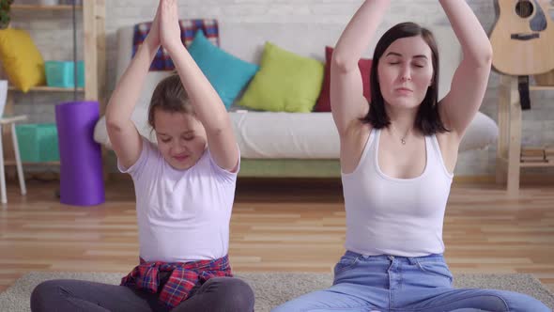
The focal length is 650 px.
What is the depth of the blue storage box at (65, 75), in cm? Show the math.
Opposite edges: (45, 74), (84, 74)
Real size: about 22.9 cm
Size in pixels = 84 - 45 = 39 px
Depth = focal length * real size / size in pixels = 650 * 22.9 / 39 = 381.7 cm
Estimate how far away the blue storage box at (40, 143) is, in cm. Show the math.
Opposite edges: (18, 142), (58, 142)
Real size: about 23.1 cm
Size in pixels = 58 - 18 = 40 px
Depth = focal length * real size / size in pixels = 650 * 23.1 / 40 = 375.4 cm
